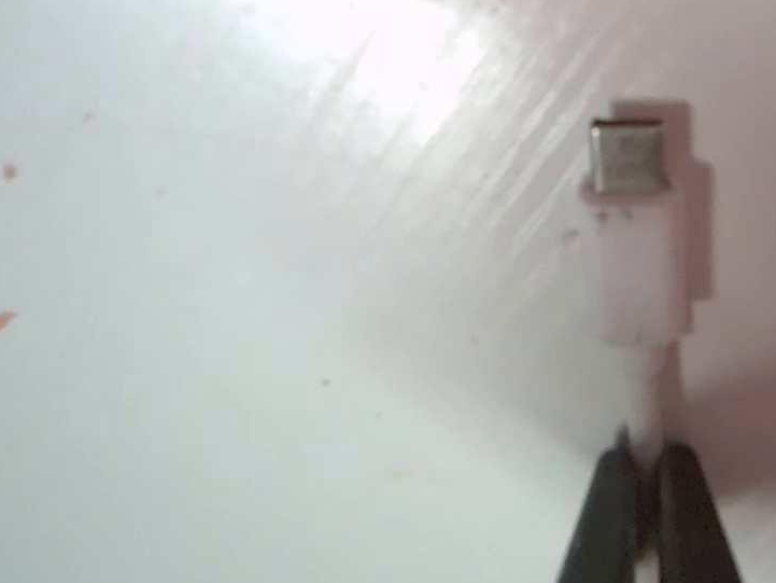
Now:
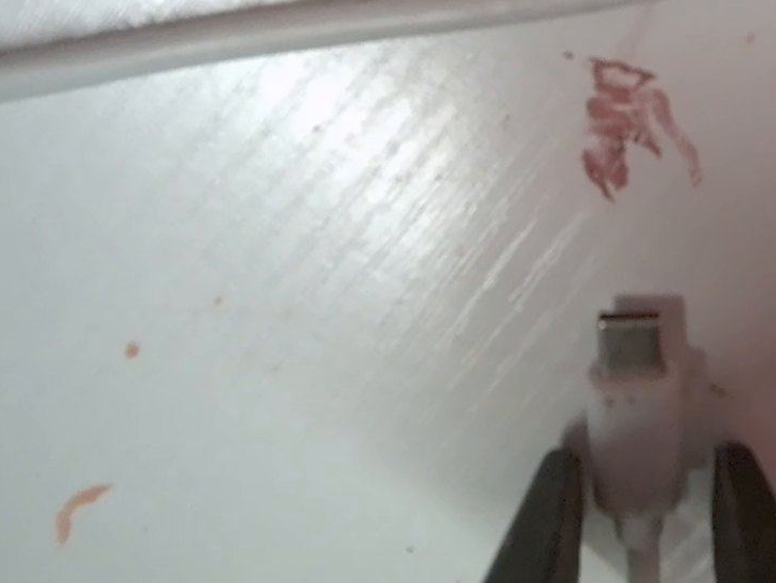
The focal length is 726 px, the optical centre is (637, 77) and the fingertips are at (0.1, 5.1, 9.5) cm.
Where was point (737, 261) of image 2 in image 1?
[656, 68]
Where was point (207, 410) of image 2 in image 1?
[98, 235]
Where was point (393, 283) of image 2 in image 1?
[271, 96]
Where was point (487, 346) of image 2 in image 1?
[383, 167]
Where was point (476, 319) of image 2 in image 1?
[367, 136]
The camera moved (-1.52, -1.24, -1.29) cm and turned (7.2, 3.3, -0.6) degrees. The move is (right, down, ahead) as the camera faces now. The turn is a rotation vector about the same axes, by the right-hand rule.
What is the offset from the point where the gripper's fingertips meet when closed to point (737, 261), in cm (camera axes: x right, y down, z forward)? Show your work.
In image 1: (656, 68)
Lens distortion: small
With the camera's turn undone = (656, 68) rotated by (-7.2, -3.3, 0.6) degrees = (614, 160)
Disparity in x = 614 − 737 = -123 px
Pixels from centre = 614 − 637 = -23 px
Depth = (focal length × move right − pixels from centre × move ahead) / disparity = (726 × (-1.52) − (-23) × (-1.29)) / (-123) = (-1103.52 − 29.67) / (-123) = -1133.19 / (-123) = 9.2 cm
Right of the camera = (x − centre x) × depth / focal length = (737 − 637) × 9.2 / 726 = 1.3 cm
Down from the camera = (y − centre y) × depth / focal length = (261 − 77) × 9.2 / 726 = 2.3 cm
From the fingertips = (right, down, depth) − fingertips = (1.3, 2.3, 9.2) − (0.1, 5.1, 9.5) = (1.2, -2.8, -0.3) cm
If I closed now, would that point be between the fingertips? no
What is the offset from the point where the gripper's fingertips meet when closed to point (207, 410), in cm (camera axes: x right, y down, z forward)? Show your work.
In image 1: (98, 235)
Lens distortion: small
With the camera's turn undone = (98, 235) rotated by (-7.2, -3.3, 0.6) degrees = (6, 337)
Disparity in x = 6 − 207 = -201 px
Pixels from centre = 6 − 637 = -631 px
Depth = (focal length × move right − pixels from centre × move ahead) / disparity = (726 × (-1.52) − (-631) × (-1.29)) / (-201) = (-1103.52 − 813.99) / (-201) = -1917.51 / (-201) = 9.5 cm
Right of the camera ≈ -5.7 cm
Down from the camera ≈ 4.1 cm
From the fingertips = (right, down, depth) − fingertips = (-5.7, 4.1, 9.5) − (0.1, 5.1, 9.5) = (-5.8, -1.0, 0.0) cm
If I closed now, would that point be between the fingertips? no
